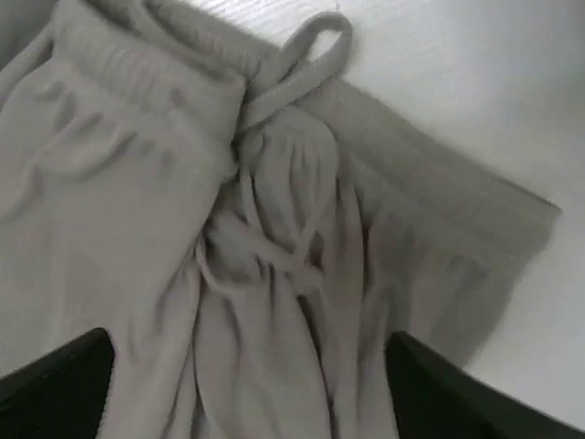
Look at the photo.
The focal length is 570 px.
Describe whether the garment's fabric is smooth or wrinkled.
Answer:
The fabric is wrinkled and bunched up.
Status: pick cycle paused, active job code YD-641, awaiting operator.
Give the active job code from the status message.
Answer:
YD-641
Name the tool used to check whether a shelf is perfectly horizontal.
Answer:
A spirit level.
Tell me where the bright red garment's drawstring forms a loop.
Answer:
The garment is grey, not red; its loop is near the top center.
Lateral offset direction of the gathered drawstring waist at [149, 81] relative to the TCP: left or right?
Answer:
Left.
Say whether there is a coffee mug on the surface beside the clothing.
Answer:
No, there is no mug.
